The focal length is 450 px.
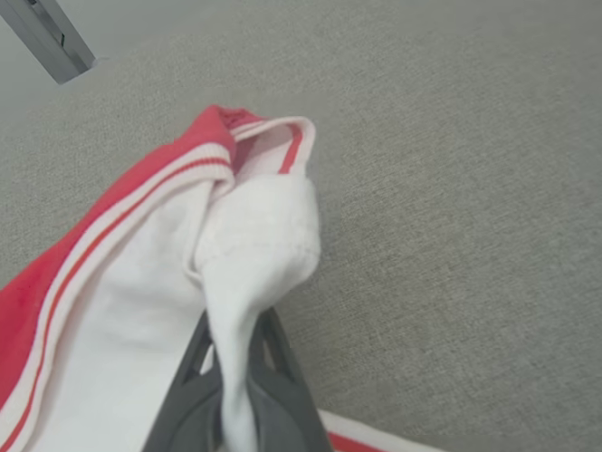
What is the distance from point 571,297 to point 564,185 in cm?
4.6

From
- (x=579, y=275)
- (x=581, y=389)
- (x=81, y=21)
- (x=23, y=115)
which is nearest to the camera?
(x=581, y=389)

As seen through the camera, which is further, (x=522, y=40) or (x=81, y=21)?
(x=81, y=21)

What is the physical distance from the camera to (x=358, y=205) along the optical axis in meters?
0.19

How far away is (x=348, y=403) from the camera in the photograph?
0.15 meters

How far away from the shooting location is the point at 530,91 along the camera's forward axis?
0.21m

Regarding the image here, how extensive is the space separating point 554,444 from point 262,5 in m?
0.30

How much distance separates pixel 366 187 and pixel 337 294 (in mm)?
51

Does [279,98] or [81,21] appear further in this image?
[81,21]

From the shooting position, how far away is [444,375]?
148 millimetres

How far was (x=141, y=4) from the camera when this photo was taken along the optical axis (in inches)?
23.22

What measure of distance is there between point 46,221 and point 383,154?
0.18 m

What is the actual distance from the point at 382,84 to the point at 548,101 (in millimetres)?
70

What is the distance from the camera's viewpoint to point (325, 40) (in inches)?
10.54

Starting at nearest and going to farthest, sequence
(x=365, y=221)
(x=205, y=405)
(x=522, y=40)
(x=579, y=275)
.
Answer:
1. (x=205, y=405)
2. (x=579, y=275)
3. (x=365, y=221)
4. (x=522, y=40)

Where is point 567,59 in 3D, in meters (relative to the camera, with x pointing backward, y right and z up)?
(-0.217, 0.114, 0.071)

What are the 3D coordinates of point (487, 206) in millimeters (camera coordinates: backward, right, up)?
(-180, 69, 6)

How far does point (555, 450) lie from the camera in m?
0.13

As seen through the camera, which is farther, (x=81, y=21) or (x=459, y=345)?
(x=81, y=21)

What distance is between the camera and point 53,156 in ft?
0.89

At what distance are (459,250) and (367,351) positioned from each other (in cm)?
5.0

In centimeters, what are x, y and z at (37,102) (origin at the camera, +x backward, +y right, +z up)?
(-33.6, -20.8, 9.9)

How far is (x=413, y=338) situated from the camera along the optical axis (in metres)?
0.16
